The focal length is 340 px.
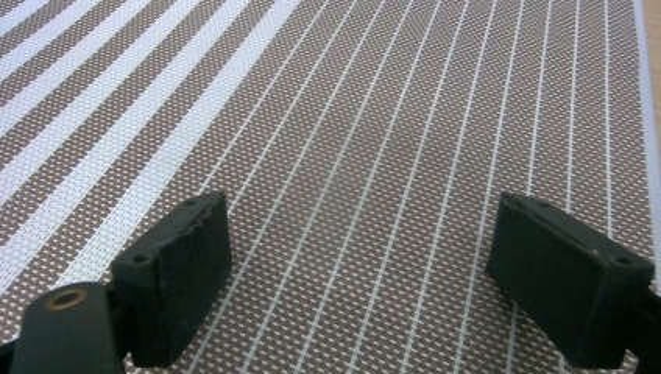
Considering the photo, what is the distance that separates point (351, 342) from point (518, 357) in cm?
4.5

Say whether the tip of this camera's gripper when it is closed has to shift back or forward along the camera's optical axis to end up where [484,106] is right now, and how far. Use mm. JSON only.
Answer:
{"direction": "forward", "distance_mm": 21}

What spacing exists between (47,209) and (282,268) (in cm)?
8.0

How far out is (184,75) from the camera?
0.458ft

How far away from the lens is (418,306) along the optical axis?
0.096 m

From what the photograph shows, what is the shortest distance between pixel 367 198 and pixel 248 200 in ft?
0.128

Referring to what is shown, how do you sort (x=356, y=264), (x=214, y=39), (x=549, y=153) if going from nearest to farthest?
(x=356, y=264) < (x=549, y=153) < (x=214, y=39)

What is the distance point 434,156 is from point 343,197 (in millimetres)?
37

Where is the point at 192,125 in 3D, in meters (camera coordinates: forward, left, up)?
(0.127, 0.052, 0.023)

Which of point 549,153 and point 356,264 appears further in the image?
point 549,153

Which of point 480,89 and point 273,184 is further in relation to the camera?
point 480,89

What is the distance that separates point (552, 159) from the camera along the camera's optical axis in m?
0.121

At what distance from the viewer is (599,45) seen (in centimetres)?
15.3

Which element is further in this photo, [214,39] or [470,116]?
[214,39]

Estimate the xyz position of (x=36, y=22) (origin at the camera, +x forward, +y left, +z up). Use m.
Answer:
(0.156, 0.136, 0.076)

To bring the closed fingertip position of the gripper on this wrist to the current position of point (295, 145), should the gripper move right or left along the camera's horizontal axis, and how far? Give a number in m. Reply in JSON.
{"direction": "left", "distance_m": 0.021}

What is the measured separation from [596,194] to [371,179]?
77mm

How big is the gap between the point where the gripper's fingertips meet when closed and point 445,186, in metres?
0.031

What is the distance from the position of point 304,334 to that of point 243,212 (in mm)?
42

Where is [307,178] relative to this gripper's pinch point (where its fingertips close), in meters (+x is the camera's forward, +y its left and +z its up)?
(0.003, 0.016, 0.010)

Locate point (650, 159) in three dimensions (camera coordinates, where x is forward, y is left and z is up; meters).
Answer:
(0.122, -0.116, 0.010)

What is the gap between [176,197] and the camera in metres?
0.112

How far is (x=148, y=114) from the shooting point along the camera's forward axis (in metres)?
0.129

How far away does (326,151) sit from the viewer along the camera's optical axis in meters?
0.121

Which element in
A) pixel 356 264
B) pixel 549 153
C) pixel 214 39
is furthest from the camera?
pixel 214 39

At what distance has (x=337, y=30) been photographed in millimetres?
155

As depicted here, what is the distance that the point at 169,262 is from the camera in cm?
6.2
